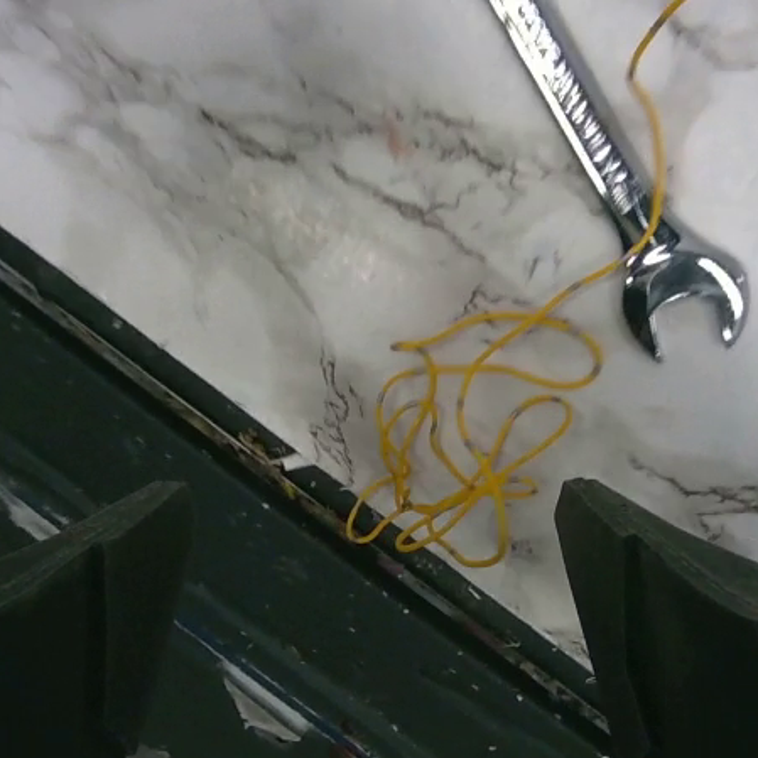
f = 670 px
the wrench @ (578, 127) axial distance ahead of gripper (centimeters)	7
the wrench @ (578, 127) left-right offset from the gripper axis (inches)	right: 2
